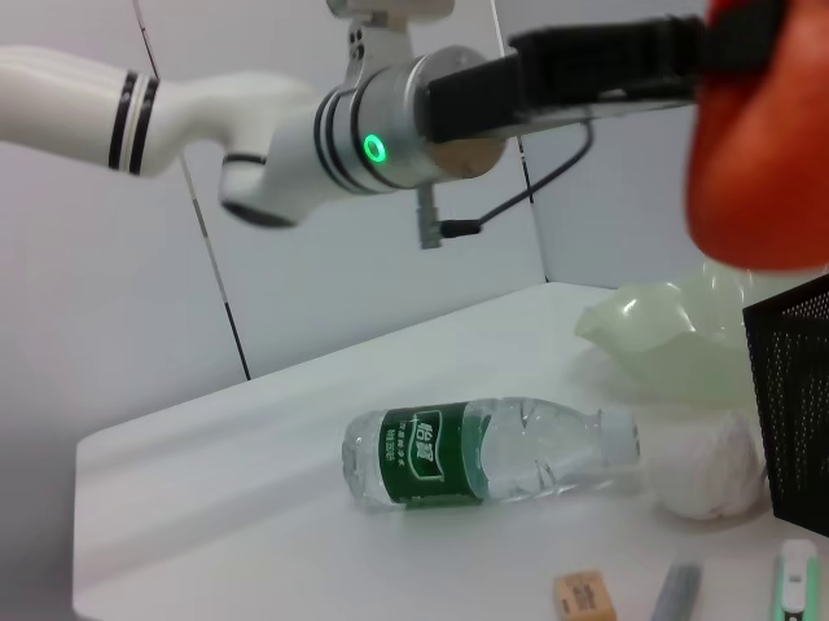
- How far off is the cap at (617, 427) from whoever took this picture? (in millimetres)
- 441 millimetres.
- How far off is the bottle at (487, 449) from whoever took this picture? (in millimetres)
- 450 millimetres.
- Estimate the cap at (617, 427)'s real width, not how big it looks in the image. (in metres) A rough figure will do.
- 0.02 metres.
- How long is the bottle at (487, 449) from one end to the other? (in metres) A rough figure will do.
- 0.18 metres.
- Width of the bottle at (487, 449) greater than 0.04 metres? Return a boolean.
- True
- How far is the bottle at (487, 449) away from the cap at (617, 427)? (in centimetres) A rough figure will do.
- 7 centimetres.
